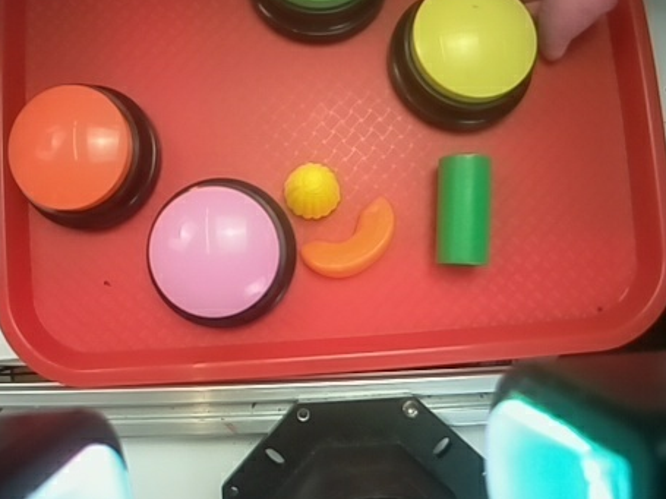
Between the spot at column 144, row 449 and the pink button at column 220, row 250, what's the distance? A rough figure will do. It comes to 0.13 metres.
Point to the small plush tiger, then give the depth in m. I can't tell, because I don't see any small plush tiger.
